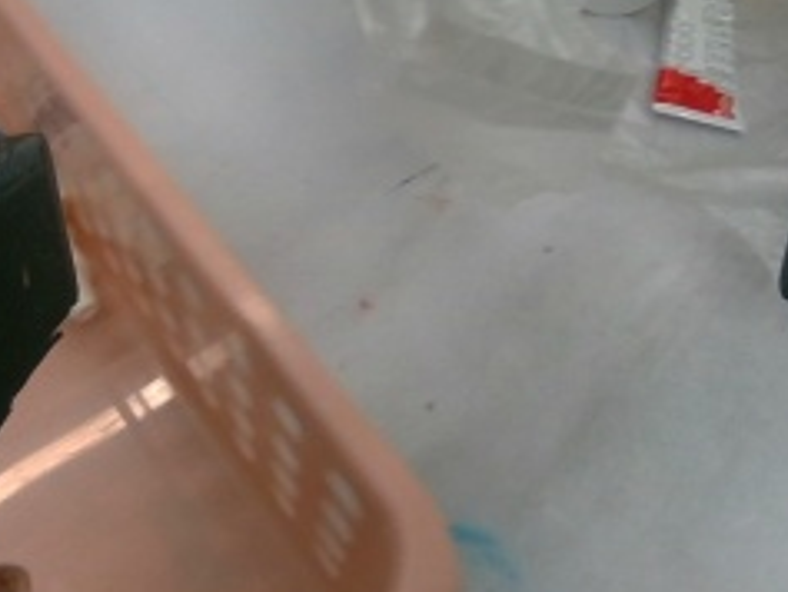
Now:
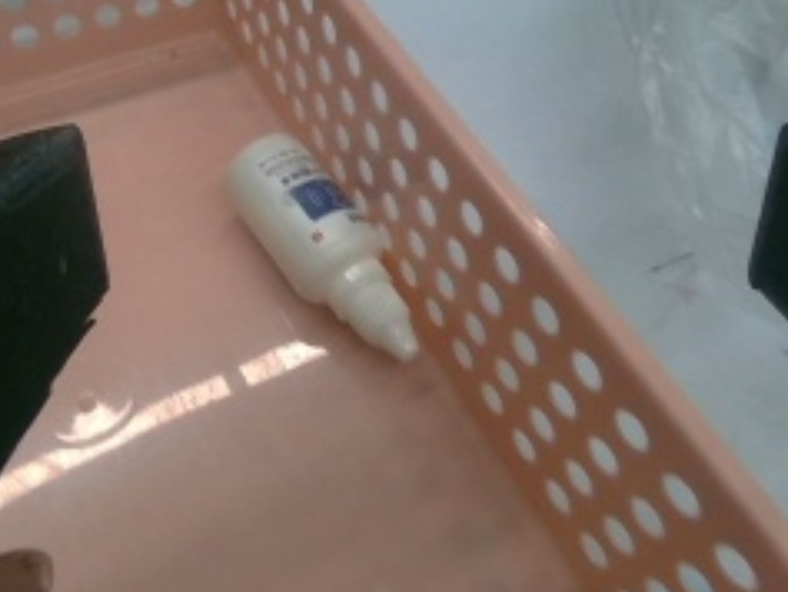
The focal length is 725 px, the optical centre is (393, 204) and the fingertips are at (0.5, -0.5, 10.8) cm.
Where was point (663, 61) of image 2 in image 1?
out of view
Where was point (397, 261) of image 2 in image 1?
[76, 207]
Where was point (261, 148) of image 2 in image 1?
out of view
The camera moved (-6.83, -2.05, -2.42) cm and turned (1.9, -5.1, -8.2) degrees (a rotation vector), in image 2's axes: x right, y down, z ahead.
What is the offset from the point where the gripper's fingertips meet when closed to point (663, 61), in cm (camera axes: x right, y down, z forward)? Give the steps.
Same point in image 1: out of view, so can't triangulate
Depth by eye ≈ 23.3 cm
Right of the camera = (x - centre x) × depth / focal length = (663 - 393) × 23.3 / 725 = 8.7 cm
Down from the camera = (y - centre y) × depth / focal length = (61 - 204) × 23.3 / 725 = -4.6 cm
From the fingertips = (right, down, depth) - fingertips = (8.7, -4.6, 23.3) - (0.5, -0.5, 10.8) = (8.2, -4.1, 12.5) cm
Between the fingers? no
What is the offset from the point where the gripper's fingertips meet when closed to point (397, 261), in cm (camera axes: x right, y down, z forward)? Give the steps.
Same point in image 1: (76, 207)
Lens distortion: small
With the camera's turn undone = (76, 207) rotated by (-1.9, 5.1, 8.2) degrees = (151, 191)
Parallax in x = 151 - 397 = -246 px
Pixels from centre = 151 - 393 = -242 px
Depth = (focal length × move right - pixels from centre × move ahead) / parallax = (725 × (-6.83) - (-242) × (-2.42)) / (-246) = (-4951.75 - 585.64) / (-246) = -5537.39 / (-246) = 22.5 cm
Right of the camera = (x - centre x) × depth / focal length = (397 - 393) × 22.5 / 725 = 0.1 cm
Down from the camera = (y - centre y) × depth / focal length = (261 - 204) × 22.5 / 725 = 1.8 cm
From the fingertips = (right, down, depth) - fingertips = (0.1, 1.8, 22.5) - (0.5, -0.5, 10.8) = (-0.4, 2.3, 11.7) cm
Between the fingers? no
